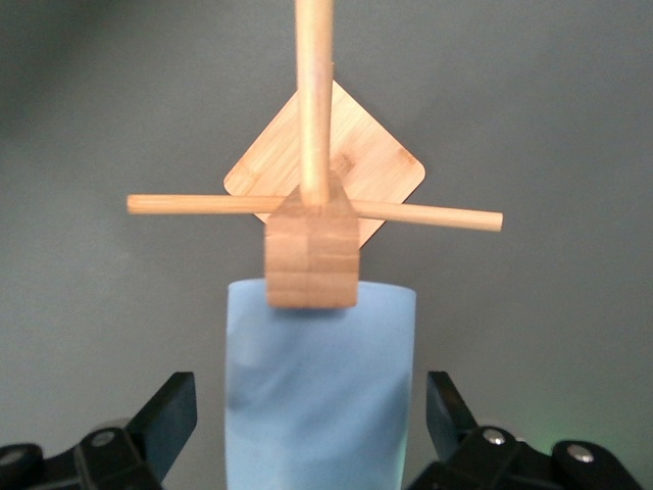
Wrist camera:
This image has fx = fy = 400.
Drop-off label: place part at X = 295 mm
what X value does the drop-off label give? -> 295 mm
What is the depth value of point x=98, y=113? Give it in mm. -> 422
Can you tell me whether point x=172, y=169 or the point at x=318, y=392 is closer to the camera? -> point at x=318, y=392
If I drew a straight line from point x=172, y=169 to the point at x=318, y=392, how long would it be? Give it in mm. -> 374
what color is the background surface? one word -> Gray
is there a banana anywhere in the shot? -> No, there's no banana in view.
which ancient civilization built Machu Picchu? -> The Inca built Machu Picchu in the 15th century.
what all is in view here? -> Light wooden rods, a square wooden board, a wooden block-like piece, a plain blue item and two black gripper fingers.
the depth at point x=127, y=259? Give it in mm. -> 456
